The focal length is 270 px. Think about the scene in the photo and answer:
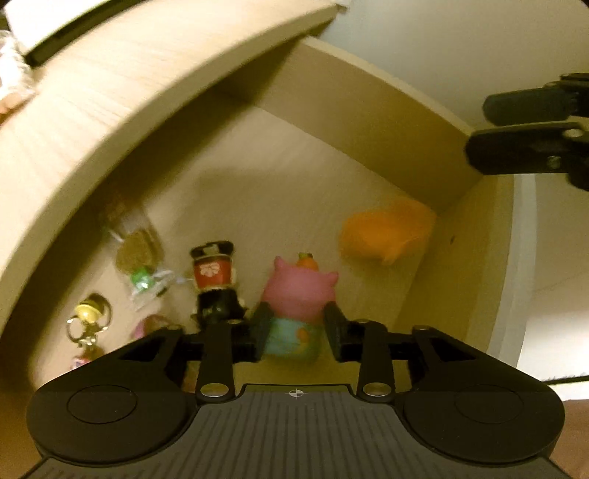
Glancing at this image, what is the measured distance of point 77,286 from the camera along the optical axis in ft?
0.510

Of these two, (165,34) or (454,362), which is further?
(165,34)

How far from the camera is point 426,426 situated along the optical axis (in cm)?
4.5

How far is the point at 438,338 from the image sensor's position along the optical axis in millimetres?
82

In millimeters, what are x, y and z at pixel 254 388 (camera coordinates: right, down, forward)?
(-10, 36, 63)

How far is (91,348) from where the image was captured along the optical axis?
14.6 centimetres

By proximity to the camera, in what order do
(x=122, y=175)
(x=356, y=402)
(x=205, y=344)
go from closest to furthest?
(x=356, y=402), (x=205, y=344), (x=122, y=175)

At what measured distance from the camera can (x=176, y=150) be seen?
20.8cm

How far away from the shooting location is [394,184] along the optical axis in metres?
0.235

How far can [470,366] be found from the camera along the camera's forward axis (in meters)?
0.062

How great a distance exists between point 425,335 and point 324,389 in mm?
44

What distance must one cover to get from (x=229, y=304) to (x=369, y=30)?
9.98 inches

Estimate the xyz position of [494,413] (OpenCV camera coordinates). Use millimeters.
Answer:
(47, 39, 43)

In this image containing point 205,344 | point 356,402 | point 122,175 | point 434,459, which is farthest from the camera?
point 122,175

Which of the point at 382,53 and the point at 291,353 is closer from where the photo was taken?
the point at 291,353

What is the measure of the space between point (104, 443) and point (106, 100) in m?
0.127

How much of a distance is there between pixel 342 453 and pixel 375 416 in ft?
0.043

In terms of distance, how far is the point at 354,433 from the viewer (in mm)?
47

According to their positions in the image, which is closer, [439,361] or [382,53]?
[439,361]

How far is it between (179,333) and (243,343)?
0.023 metres

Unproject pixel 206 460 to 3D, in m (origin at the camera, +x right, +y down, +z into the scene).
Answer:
(-0.017, 0.040, 0.038)

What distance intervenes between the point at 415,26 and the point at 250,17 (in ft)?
0.475

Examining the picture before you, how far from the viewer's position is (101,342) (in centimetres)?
14.8
